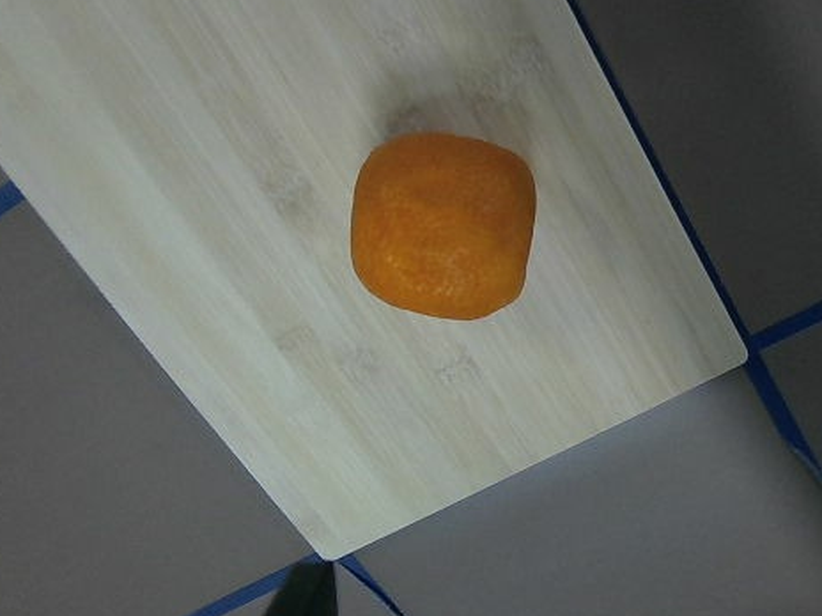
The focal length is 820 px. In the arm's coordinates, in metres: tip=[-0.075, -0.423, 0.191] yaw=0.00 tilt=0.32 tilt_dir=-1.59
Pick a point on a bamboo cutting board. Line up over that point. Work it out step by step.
Bamboo cutting board: at (186, 43)
Spot straight below the gripper: (549, 243)
Offset right in the image ≈ -0.132 m
Offset up in the image ≈ 0.078 m
Image right, in the arm's axes = (cos(yaw), sin(yaw)) = (cos(0.00), sin(0.00)) = (1.000, 0.000)
Image up, in the arm's axes = (-sin(yaw), cos(yaw)) = (0.000, 1.000)
Move = offset right × image right + offset up × image up = -0.132 × (1.000, 0.000) + 0.078 × (0.000, 1.000) = (-0.132, 0.078) m
New position = tip + move = (-0.075, -0.423) + (-0.132, 0.078) = (-0.207, -0.345) m
Length of the move = √((-0.132)² + 0.078²) = 0.153 m
Lined up before moving (within 0.02 m)? 0.153 ≥ 0.02, so no
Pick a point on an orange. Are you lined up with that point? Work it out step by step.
Orange: at (443, 213)
Spot straight below the gripper: (549, 243)
Offset right in the image ≈ -0.036 m
Offset up in the image ≈ 0.034 m
Image right, in the arm's axes = (cos(yaw), sin(yaw)) = (cos(0.00), sin(0.00)) = (1.000, 0.000)
Image up, in the arm's axes = (-sin(yaw), cos(yaw)) = (0.000, 1.000)
Move = offset right × image right + offset up × image up = -0.036 × (1.000, 0.000) + 0.034 × (0.000, 1.000) = (-0.036, 0.034) m
New position = tip + move = (-0.075, -0.423) + (-0.036, 0.034) = (-0.111, -0.389) m
Length of the move = √((-0.036)² + 0.034²) = 0.050 m
Lined up (within 0.02 m)? 0.050 ≥ 0.02, so no
